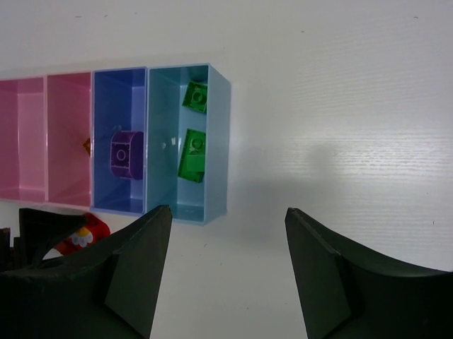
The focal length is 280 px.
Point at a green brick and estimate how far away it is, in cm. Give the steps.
Position in the image: (195, 98)
Edges: (194, 109), (201, 84)
Span in the image = √((201 − 194)² + (109 − 84)²) = 26 px
Actual span ≈ 3.2 cm
Depth = focal length × actual span ÷ span in the image = 280 × 3.2 ÷ 26 = 34.5 cm
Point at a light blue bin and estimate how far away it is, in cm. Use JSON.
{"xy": [195, 203], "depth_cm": 36.7}
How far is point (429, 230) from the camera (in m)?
0.290
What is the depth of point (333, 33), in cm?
31.0
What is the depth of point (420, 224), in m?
0.292
